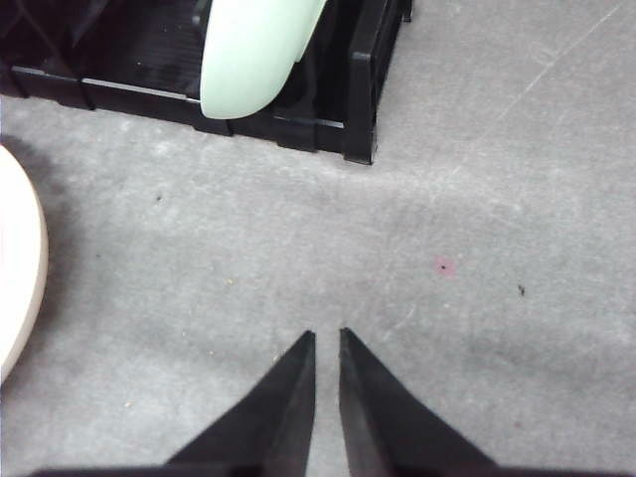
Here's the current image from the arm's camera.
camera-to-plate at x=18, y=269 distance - 22.9 cm
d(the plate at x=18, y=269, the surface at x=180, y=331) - 9.0 cm
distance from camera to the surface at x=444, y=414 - 19.8 cm
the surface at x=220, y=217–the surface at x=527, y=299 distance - 16.1 cm
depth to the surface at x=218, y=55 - 14.5 cm
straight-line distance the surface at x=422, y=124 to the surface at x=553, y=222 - 8.6 cm
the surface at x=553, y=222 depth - 22.7 cm
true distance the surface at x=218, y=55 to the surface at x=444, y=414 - 17.0 cm
